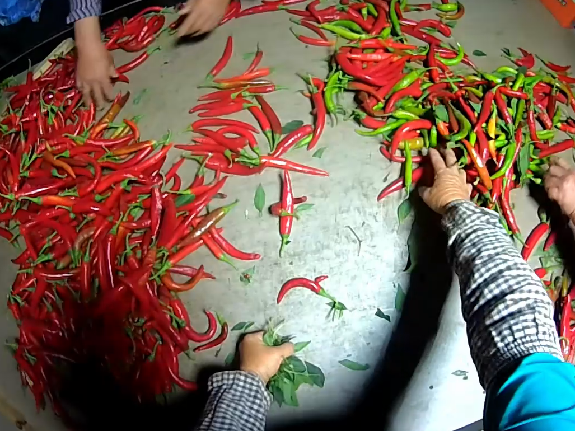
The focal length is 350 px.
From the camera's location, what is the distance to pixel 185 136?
67.5 cm

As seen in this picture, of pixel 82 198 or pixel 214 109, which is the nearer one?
pixel 82 198

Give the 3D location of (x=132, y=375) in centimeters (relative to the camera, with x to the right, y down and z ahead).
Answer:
(-27.4, 27.7, 51.4)

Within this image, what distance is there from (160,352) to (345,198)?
42.8cm

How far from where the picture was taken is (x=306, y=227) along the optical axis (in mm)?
615

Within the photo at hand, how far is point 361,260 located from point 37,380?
0.713 metres

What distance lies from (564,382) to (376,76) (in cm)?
63.9

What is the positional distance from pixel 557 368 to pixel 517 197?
19.89 inches

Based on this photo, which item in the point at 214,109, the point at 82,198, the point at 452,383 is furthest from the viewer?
the point at 214,109

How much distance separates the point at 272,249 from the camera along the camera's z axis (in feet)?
1.992

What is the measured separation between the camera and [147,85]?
0.733 metres

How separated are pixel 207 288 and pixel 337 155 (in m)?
0.346

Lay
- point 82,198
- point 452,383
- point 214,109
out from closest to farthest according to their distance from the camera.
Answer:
point 452,383, point 82,198, point 214,109

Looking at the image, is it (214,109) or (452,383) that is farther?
(214,109)

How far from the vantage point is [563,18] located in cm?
70.7

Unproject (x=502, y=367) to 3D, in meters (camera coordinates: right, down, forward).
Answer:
(0.196, 0.141, 0.250)

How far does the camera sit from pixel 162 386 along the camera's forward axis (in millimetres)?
521

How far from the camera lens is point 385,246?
23.55 inches

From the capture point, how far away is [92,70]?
60.0 centimetres

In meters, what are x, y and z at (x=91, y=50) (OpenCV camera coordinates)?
(-0.413, -0.344, 0.576)

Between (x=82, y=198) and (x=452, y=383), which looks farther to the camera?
(x=82, y=198)

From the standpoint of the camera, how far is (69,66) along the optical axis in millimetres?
708

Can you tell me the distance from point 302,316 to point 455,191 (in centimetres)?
33.0
